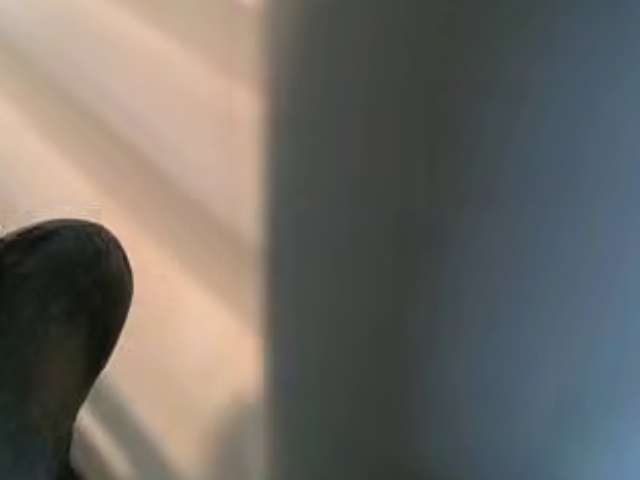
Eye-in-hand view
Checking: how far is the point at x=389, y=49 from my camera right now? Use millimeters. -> about 59 millimeters
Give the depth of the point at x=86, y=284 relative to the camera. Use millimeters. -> about 84 millimeters
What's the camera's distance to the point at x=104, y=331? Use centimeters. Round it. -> about 9 centimeters
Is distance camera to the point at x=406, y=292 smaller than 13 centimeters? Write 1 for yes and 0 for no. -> 1
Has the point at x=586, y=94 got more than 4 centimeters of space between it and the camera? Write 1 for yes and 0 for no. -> 1
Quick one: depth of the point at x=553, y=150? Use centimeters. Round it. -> about 6 centimeters
